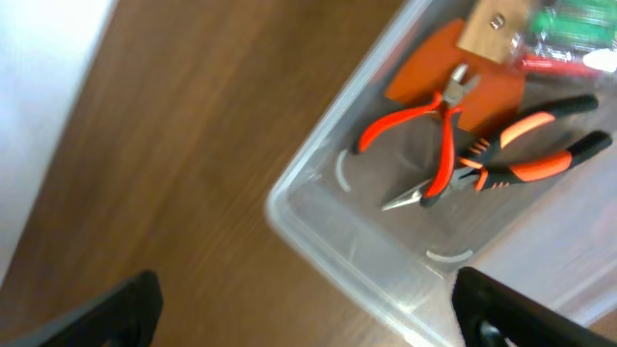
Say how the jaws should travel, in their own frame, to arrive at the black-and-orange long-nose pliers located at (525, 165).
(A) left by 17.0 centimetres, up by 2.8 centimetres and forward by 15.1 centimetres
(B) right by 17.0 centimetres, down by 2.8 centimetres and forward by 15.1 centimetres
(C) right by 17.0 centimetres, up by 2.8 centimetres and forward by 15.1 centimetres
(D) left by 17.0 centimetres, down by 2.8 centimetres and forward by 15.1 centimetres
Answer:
B
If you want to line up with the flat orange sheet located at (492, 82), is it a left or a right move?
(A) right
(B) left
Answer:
A
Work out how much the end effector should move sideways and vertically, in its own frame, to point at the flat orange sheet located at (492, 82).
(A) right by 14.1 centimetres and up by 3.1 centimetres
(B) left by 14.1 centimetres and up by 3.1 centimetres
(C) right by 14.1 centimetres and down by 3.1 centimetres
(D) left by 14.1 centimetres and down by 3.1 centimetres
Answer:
A
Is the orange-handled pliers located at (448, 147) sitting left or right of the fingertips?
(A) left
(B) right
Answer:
B
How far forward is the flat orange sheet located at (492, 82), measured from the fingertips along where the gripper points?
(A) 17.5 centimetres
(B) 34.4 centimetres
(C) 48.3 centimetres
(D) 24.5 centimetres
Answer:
A
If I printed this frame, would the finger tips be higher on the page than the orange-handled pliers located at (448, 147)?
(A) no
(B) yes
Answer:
A
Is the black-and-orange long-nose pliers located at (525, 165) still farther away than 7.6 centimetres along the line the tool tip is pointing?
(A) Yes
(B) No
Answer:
A
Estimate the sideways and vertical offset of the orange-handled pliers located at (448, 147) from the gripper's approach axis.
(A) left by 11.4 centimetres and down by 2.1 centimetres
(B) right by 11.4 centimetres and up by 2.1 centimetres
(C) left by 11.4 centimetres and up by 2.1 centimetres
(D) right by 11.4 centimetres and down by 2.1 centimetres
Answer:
D
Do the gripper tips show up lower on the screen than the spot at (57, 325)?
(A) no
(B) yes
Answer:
A
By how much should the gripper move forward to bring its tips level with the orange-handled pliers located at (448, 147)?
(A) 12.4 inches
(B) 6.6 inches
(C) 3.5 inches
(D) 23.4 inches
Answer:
B
